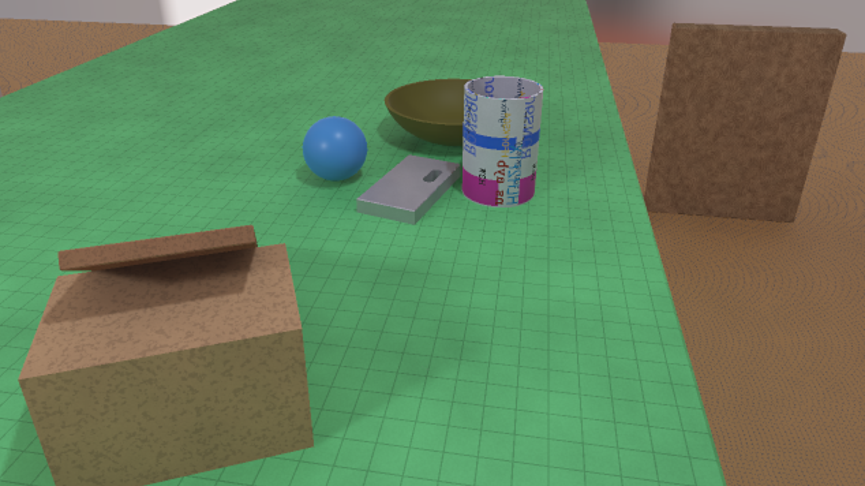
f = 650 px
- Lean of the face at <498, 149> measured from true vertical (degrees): 0
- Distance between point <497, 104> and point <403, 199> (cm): 8.2
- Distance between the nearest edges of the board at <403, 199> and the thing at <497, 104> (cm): 0.7
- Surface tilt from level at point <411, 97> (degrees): 56
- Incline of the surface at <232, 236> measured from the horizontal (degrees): 58
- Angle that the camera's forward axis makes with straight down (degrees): 59
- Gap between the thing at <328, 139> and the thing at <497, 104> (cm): 6.6
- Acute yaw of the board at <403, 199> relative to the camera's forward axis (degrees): 23
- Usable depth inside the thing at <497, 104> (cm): 6.8
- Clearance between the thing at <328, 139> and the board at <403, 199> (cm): 1.8
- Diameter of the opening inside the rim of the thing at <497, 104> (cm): 4.5
